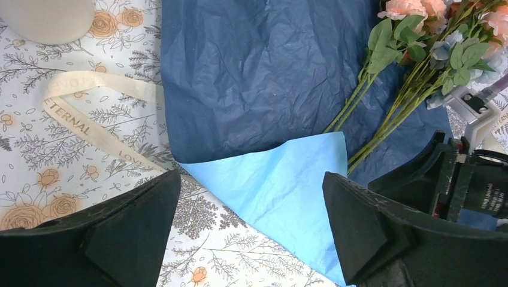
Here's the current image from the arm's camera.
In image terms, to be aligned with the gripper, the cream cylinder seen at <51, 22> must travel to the right.
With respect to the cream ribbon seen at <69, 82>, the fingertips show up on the right side of the frame.
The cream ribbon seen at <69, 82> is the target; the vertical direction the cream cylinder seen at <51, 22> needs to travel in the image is down.
